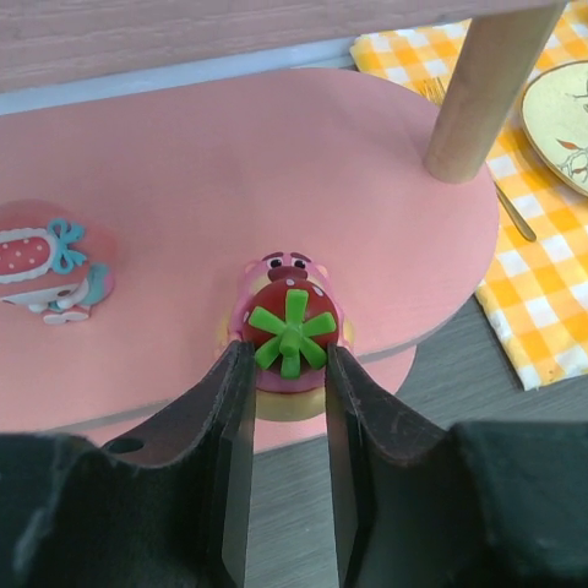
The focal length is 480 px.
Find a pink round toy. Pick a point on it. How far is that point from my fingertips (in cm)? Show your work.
Where the fingertips would meet: at (290, 355), depth ≈ 14.9 cm
Pink round toy: at (32, 256), depth ≈ 16.4 cm
Ahead = object depth - fingertip depth = 16.4 - 14.9 = 1.5 cm
Right of the fingertips ≈ -8.9 cm
Down from the fingertips ≈ -3.2 cm
Distance = sqrt(ahead^2 + right^2 + down^2) = sqrt(1.5^2 + (-8.9)^2 + (-3.2)^2) = 9.6 cm
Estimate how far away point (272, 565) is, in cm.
33.8
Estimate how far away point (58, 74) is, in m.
0.066
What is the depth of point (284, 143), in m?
0.254
